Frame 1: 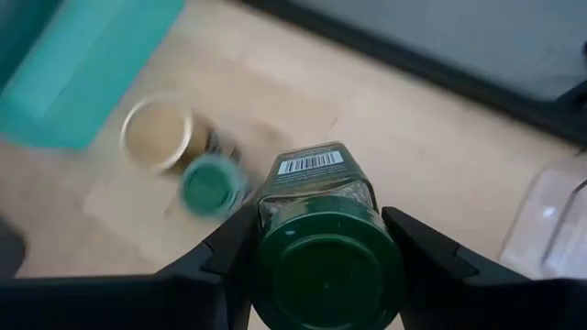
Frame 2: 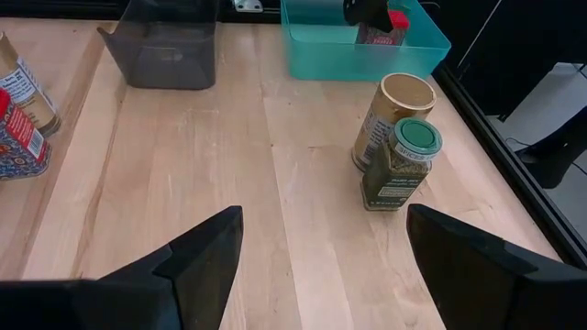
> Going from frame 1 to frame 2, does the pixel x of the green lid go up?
yes
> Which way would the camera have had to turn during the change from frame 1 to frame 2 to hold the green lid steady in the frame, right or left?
right
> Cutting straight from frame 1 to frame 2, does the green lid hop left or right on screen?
right
